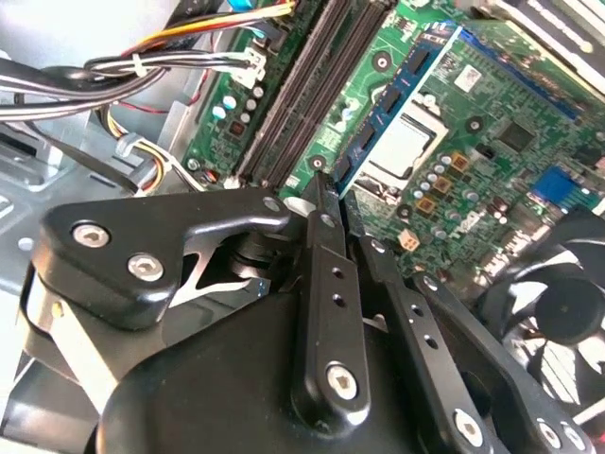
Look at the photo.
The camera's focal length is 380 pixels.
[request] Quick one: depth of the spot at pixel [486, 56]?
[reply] The spot at pixel [486, 56] appears at a camera distance of 22.3 cm.
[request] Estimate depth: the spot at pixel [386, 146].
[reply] In this image, the depth of the spot at pixel [386, 146] is roughly 24.2 cm.
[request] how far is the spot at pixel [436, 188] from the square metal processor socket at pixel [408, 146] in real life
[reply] The estimated distance from the spot at pixel [436, 188] to the square metal processor socket at pixel [408, 146] is 3.7 cm.
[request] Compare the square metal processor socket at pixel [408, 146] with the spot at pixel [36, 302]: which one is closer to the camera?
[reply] Checking the square metal processor socket at pixel [408, 146] against the spot at pixel [36, 302], the one with less depth is the spot at pixel [36, 302].
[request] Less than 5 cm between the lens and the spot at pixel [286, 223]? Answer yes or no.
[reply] No.
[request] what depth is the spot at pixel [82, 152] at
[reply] Measured from the camera, the spot at pixel [82, 152] is 18.7 cm away.
